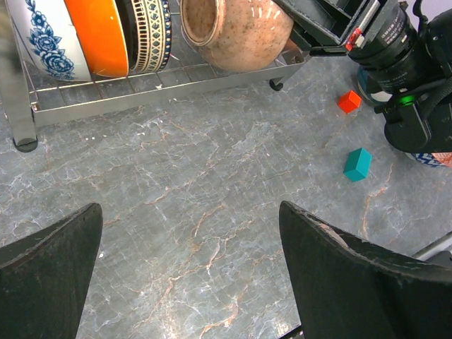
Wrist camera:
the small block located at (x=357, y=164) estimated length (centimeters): 6
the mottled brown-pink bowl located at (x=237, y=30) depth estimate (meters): 0.27
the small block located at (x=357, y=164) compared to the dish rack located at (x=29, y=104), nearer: dish rack
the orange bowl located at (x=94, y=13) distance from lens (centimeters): 25
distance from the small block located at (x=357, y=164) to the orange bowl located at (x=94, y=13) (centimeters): 43
